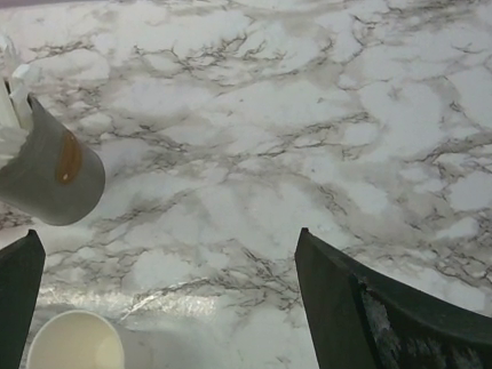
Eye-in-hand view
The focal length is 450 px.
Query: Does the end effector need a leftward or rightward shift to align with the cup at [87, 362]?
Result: Left.
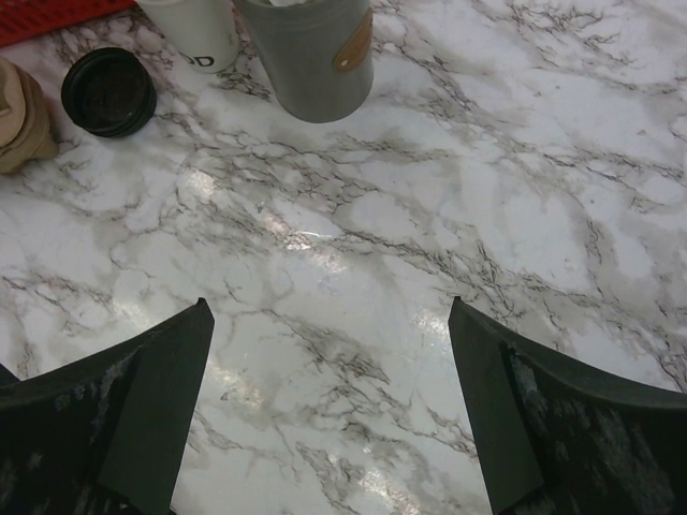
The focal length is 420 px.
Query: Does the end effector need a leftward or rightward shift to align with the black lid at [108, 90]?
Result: Left.
